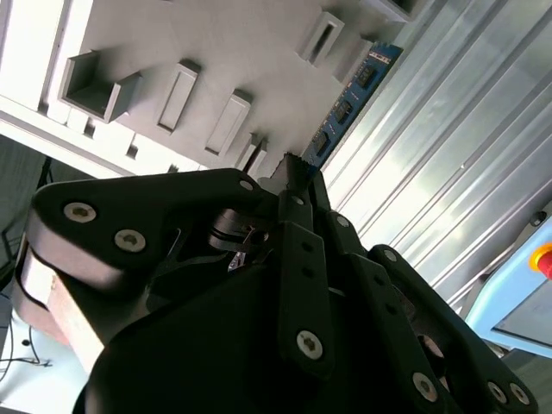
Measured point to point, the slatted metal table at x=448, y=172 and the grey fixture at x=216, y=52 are 9.4 inches apart.
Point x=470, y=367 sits 3.5 inches from the camera.
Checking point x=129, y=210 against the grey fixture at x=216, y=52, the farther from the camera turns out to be the grey fixture at x=216, y=52.
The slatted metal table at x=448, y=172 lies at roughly 12.8 inches from the camera.
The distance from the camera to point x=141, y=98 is 11.1 inches.
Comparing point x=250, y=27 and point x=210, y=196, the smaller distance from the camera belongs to point x=210, y=196.
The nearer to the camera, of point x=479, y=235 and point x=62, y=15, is point x=62, y=15.
